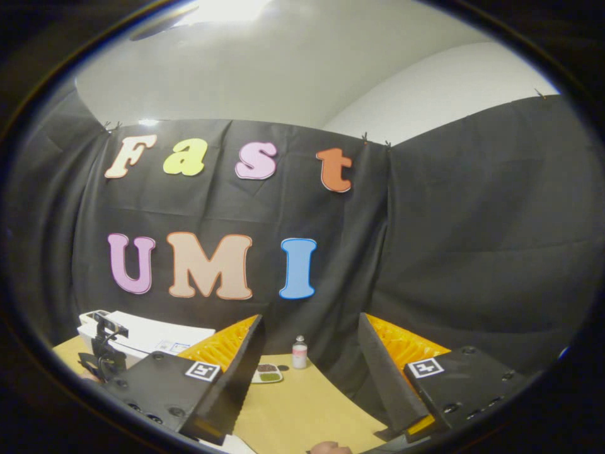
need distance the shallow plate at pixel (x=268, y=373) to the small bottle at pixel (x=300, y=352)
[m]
They're about 0.18 meters apart.

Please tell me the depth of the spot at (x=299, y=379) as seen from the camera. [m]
Looks like 0.57 meters.

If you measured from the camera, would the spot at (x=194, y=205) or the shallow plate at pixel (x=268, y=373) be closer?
Should be the shallow plate at pixel (x=268, y=373).

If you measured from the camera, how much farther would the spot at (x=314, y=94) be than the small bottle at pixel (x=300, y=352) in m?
By about 1.19 meters.

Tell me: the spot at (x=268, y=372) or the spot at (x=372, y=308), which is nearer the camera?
the spot at (x=268, y=372)

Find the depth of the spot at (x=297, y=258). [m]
Roughly 0.90 meters.

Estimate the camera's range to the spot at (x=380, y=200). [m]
1.03 meters, roughly.

